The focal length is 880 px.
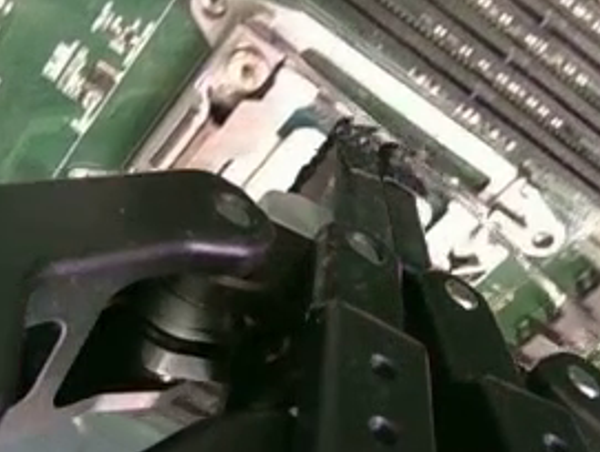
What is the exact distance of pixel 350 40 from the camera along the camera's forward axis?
0.18 meters

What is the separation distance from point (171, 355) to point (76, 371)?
11 millimetres

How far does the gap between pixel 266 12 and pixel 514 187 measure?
0.224 ft

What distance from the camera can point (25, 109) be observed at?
19.8cm

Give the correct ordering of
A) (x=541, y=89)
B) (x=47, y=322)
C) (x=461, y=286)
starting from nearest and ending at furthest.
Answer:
(x=47, y=322) → (x=461, y=286) → (x=541, y=89)

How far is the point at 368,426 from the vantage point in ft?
0.27

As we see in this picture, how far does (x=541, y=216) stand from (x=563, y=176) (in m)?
0.01

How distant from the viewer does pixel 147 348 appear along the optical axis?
107 millimetres

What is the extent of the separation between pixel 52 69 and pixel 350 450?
0.14m

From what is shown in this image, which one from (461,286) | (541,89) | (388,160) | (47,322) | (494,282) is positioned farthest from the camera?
(494,282)

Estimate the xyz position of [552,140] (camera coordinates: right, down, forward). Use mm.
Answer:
(55, -18, 191)

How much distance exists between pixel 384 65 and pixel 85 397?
0.353 feet

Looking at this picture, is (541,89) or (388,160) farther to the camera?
(541,89)

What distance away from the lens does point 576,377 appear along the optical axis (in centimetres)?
11.6

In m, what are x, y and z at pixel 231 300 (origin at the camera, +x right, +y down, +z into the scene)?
(-0.008, 0.009, 0.109)

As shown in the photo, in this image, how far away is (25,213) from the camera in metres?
0.09

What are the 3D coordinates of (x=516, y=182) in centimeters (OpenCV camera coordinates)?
(4.9, -1.0, 19.9)

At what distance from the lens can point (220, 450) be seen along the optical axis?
0.261ft

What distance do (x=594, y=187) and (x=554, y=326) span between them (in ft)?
0.13

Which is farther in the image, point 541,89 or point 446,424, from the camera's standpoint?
point 541,89

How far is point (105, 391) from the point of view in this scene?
4.04 inches

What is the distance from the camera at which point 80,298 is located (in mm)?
91

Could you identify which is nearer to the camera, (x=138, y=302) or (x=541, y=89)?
(x=138, y=302)
